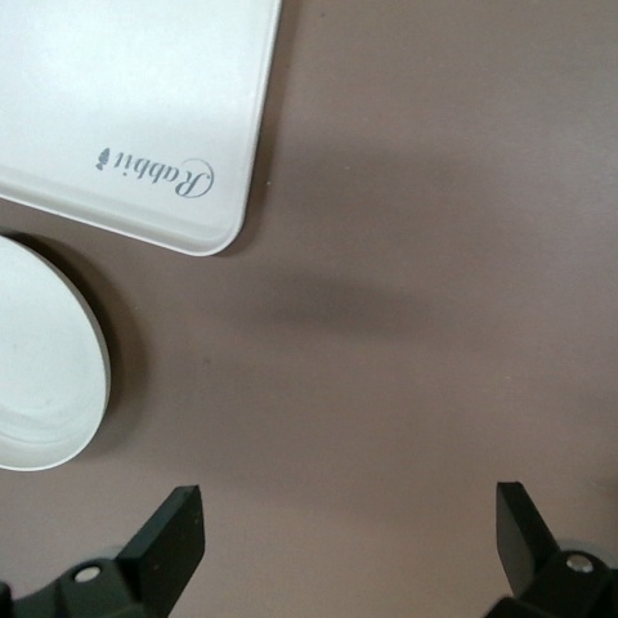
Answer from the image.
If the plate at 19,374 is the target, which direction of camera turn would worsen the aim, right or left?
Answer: right
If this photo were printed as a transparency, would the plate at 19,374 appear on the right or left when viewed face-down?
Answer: right
